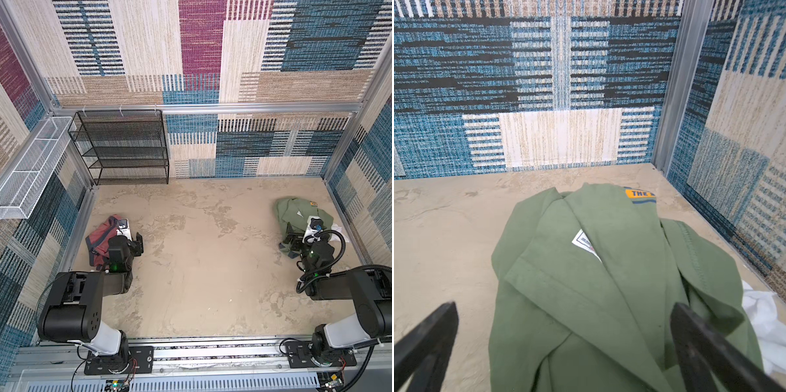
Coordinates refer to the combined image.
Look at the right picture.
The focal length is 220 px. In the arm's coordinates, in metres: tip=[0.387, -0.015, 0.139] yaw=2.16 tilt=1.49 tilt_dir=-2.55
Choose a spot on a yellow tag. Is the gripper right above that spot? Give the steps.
Yellow tag: at (640, 194)
Spot straight below the gripper: (563, 380)
Error right in the image ≈ 0.076 m
Error up in the image ≈ 0.124 m
Image right, in the arm's axes = (cos(yaw), sin(yaw)) = (cos(2.16), sin(2.16)) = (-0.556, 0.831)
Image up, in the arm's axes = (-sin(yaw), cos(yaw)) = (-0.831, -0.556)
Move = error right * image right + error up * image up = 0.076 * (-0.556, 0.831) + 0.124 * (-0.831, -0.556) = (-0.145, -0.006) m
Target = tip + move = (0.387, -0.015) + (-0.145, -0.006) = (0.242, -0.021) m
Length of the move = sqrt((-0.145)^2 + (-0.006)^2) = 0.145 m
Lined up (within 0.02 m)? 0.145 >= 0.02, so no
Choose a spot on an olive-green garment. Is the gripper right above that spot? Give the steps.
Olive-green garment: at (592, 272)
Spot straight below the gripper: (563, 380)
Error right in the image ≈ 0.023 m
Error up in the image ≈ 0.059 m
Image right, in the arm's axes = (cos(yaw), sin(yaw)) = (cos(2.16), sin(2.16)) = (-0.556, 0.831)
Image up, in the arm's axes = (-sin(yaw), cos(yaw)) = (-0.831, -0.556)
Move = error right * image right + error up * image up = 0.023 * (-0.556, 0.831) + 0.059 * (-0.831, -0.556) = (-0.062, -0.014) m
Target = tip + move = (0.387, -0.015) + (-0.062, -0.014) = (0.325, -0.029) m
Length of the move = sqrt((-0.062)^2 + (-0.014)^2) = 0.064 m
Lined up (within 0.02 m)? 0.064 >= 0.02, so no
